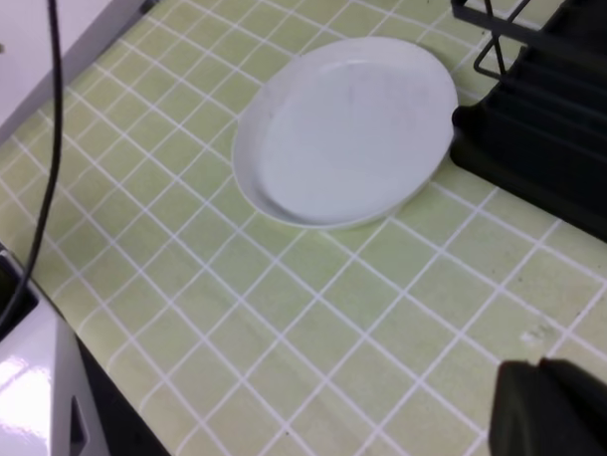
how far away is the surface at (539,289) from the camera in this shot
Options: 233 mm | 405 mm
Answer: 405 mm
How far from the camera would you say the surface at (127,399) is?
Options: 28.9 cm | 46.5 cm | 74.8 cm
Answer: 46.5 cm
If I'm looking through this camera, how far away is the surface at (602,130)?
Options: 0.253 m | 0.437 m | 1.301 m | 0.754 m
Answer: 0.437 m
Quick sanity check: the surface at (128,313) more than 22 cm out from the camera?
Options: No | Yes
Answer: Yes
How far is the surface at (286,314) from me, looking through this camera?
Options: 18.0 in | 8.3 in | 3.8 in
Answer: 18.0 in
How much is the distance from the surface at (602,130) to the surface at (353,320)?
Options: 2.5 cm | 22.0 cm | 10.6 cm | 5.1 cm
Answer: 22.0 cm
